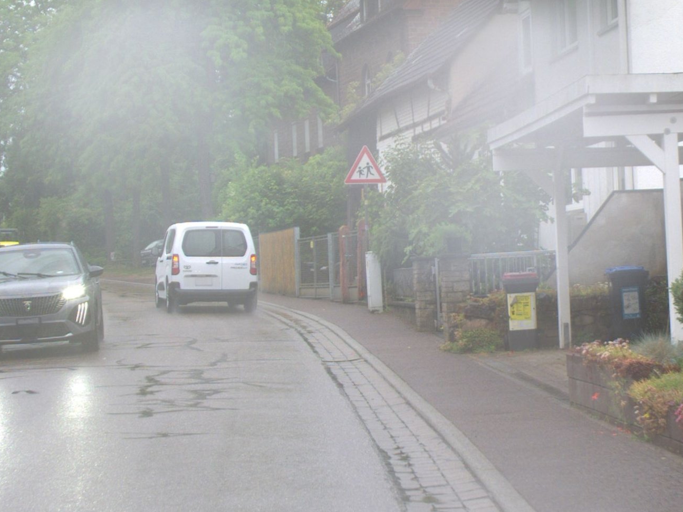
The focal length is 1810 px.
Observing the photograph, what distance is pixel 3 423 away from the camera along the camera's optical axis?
15.1 m

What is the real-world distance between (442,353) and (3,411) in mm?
7551

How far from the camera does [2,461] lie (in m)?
12.6

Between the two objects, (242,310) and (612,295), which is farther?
(242,310)

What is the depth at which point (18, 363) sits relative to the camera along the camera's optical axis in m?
22.7

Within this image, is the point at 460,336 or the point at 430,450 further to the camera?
the point at 460,336

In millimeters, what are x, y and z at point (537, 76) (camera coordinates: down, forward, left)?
(-3362, 34037, -3700)

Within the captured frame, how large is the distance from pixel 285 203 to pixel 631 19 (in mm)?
24408

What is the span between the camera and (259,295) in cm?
3492

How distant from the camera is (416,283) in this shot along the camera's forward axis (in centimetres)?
3027

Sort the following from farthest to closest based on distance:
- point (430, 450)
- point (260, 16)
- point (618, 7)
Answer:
point (260, 16) > point (618, 7) > point (430, 450)

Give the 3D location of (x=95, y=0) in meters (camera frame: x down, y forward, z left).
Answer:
(-10.21, 72.75, 9.90)

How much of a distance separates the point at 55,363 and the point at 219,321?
6588mm

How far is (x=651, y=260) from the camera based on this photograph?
22541 mm

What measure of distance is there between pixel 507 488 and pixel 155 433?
3959 millimetres

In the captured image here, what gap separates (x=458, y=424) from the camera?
46.7ft

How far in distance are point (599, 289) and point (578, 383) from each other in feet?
18.1

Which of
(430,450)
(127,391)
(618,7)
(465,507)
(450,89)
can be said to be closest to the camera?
(465,507)

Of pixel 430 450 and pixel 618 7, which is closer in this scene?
pixel 430 450

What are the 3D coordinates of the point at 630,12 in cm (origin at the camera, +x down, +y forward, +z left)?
(-371, 2775, -444)

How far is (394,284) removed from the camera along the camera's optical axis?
3240 cm

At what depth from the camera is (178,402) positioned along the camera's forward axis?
1645 cm

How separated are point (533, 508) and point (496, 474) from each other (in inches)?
62.0
